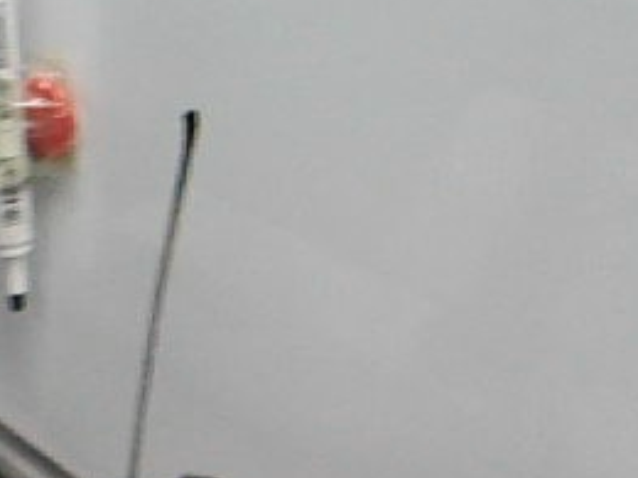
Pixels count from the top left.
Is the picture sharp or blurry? Somewhat blurry and low resolution
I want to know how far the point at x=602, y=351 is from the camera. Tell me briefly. About 31.4 cm.
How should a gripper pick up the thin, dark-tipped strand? Pinch it gently to avoid bending it
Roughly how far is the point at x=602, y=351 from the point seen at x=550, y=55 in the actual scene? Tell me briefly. Looks like 7.5 cm.
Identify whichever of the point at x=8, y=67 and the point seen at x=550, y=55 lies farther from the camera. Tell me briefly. I think the point at x=8, y=67.
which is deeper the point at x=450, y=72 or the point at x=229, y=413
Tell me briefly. The point at x=229, y=413 is more distant.
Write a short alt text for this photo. Pen-like object, red item and thin dark strand on grey surface
